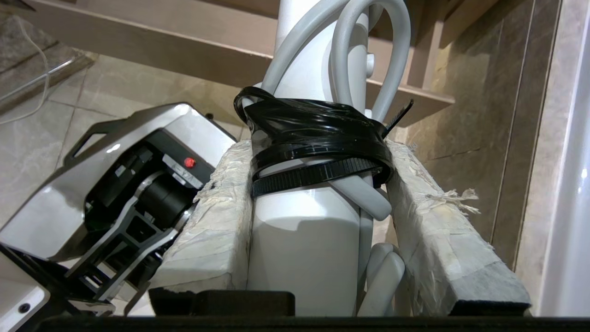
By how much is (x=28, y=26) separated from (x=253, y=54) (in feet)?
3.250

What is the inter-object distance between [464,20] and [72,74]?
1.251 meters

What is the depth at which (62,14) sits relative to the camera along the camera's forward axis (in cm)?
62.6

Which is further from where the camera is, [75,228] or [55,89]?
[55,89]

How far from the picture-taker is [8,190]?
98.6cm

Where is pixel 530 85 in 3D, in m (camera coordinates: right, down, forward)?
(0.403, -0.143, 0.497)

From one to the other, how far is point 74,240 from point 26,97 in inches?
23.72

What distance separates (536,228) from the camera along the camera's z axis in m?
0.437

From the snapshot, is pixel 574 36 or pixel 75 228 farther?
pixel 75 228

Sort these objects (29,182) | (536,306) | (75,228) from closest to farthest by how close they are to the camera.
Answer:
1. (536,306)
2. (75,228)
3. (29,182)

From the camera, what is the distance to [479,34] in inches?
27.56

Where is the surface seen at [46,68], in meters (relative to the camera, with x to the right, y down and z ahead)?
(-0.861, -0.347, 1.005)

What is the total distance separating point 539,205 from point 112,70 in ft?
4.132

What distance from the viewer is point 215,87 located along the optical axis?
1025mm

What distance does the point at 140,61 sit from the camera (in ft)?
2.634

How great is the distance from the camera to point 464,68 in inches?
29.03

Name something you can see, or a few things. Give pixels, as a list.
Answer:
- black strap (318, 142)

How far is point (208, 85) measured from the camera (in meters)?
1.023
